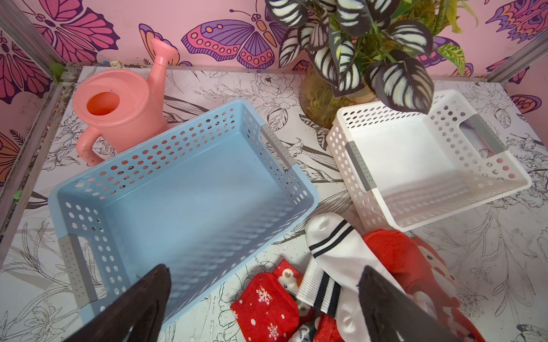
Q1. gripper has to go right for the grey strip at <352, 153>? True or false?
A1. true

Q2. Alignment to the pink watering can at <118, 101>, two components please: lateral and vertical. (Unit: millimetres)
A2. 205 mm to the left / 43 mm up

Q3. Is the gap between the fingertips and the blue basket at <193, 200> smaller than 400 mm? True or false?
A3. true

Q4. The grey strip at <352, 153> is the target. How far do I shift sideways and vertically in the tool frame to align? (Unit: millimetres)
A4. 144 mm to the right / 35 mm down

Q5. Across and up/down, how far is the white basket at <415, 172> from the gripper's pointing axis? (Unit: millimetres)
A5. 321 mm to the right / 105 mm down

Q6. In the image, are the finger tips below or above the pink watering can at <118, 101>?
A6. below

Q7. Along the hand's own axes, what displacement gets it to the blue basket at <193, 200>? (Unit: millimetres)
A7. 125 mm to the left / 111 mm down / 213 mm forward

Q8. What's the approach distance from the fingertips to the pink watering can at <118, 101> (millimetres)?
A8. 220 mm

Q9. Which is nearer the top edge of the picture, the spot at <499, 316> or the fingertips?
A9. the fingertips

